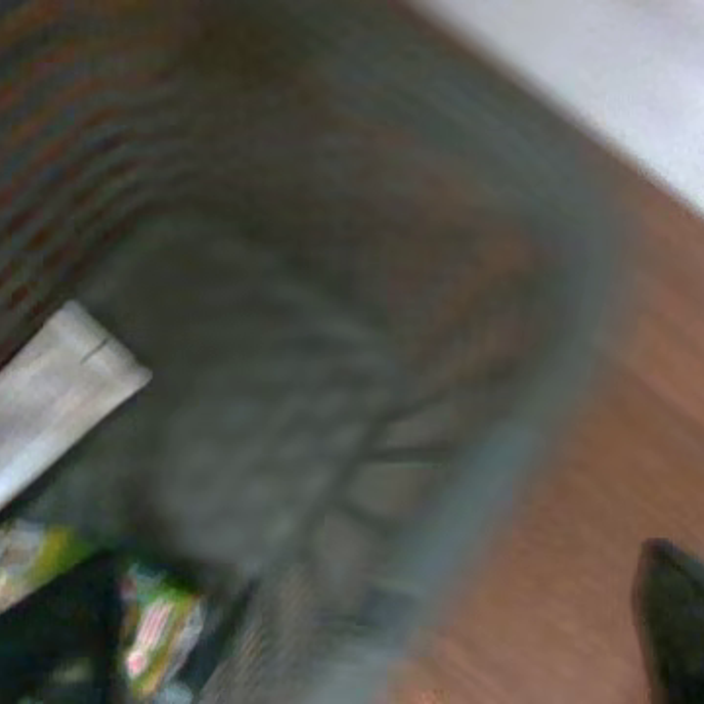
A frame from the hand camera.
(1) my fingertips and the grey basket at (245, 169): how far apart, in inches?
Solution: Around 18 in.
